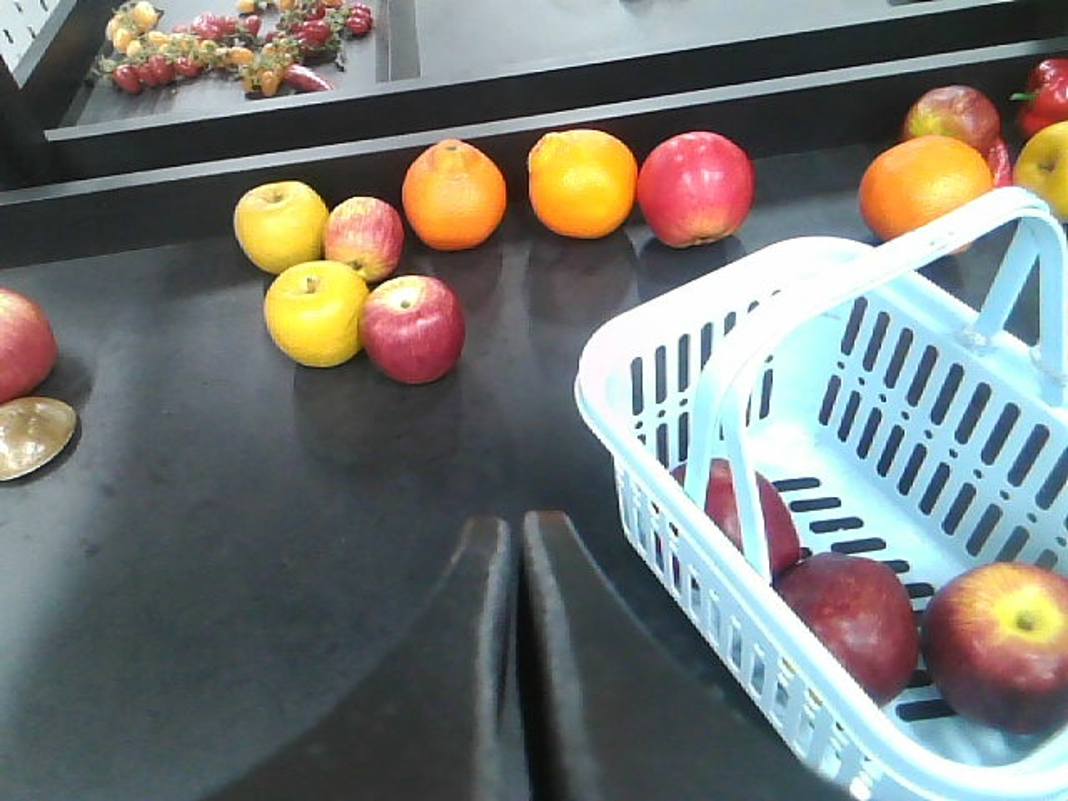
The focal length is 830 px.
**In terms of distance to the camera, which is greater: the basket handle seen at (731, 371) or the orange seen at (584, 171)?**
the orange

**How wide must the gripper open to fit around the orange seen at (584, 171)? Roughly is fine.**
9 cm

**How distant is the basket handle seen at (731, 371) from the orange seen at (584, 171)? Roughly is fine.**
41 cm

